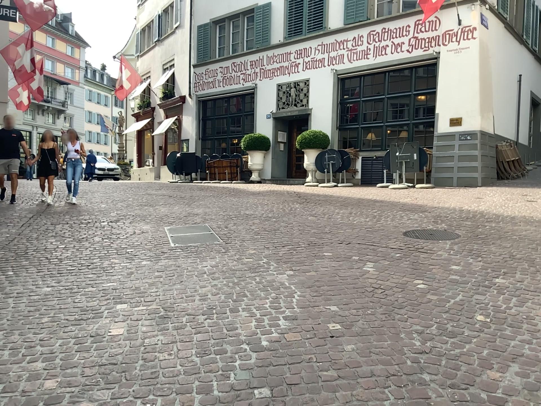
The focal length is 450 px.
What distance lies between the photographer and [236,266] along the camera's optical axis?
477 cm

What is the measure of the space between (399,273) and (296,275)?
1.04 metres

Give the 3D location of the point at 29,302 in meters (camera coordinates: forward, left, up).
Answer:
(3.74, 1.96, -0.82)

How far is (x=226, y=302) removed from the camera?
12.2ft

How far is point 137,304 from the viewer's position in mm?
3680

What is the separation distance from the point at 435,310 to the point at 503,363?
2.68ft

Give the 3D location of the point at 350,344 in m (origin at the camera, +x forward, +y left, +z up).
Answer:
(2.94, -0.55, -0.92)

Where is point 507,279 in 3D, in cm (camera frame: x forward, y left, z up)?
(418, -224, -70)

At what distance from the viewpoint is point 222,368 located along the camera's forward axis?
8.71 ft

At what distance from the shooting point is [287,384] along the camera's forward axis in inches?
97.4

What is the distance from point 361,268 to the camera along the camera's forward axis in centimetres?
470

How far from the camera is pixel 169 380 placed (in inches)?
99.2

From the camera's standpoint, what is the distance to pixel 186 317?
3414mm

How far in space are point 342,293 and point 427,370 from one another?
1.33 m

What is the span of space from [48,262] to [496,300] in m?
4.38

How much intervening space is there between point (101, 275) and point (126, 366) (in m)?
1.94

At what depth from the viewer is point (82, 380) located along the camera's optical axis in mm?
2529
